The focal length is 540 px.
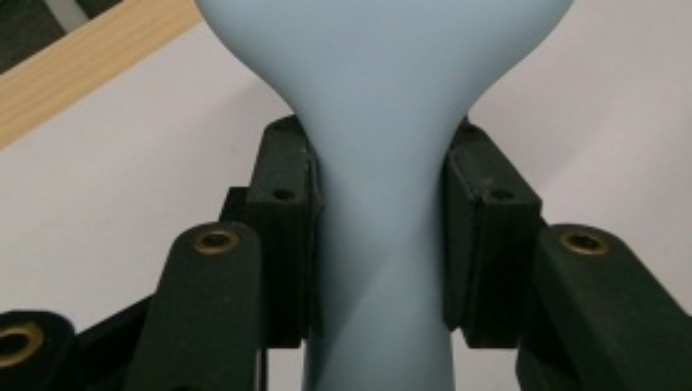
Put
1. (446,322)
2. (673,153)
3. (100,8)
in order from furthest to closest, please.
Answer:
(100,8) → (673,153) → (446,322)

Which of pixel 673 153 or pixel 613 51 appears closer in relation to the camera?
pixel 673 153

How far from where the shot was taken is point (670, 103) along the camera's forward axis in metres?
0.30

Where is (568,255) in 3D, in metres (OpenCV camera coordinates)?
(0.029, 0.008, 0.072)

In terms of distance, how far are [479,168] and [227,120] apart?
0.874 ft

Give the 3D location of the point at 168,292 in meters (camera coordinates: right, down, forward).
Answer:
(-0.021, 0.011, 0.064)

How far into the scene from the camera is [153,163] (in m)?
0.32

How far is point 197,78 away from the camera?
1.162 ft

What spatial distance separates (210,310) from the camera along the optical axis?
62 mm

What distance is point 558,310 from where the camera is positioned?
0.07 meters

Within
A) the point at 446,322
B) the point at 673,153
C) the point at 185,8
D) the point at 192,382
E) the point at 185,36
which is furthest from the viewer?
the point at 185,8

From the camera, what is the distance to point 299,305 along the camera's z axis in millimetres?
81

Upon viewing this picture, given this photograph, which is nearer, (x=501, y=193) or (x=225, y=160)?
(x=501, y=193)

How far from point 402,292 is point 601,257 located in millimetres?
34

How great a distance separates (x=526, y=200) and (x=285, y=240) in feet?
0.12

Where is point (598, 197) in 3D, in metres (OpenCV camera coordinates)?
(0.129, 0.001, 0.278)

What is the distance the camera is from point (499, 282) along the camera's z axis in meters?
0.08

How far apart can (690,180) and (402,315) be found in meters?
0.25

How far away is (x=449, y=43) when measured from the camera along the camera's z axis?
0.256ft

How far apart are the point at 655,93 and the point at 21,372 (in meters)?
0.33

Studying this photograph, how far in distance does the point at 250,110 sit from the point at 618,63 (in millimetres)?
224

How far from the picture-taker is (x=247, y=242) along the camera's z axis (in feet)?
0.24
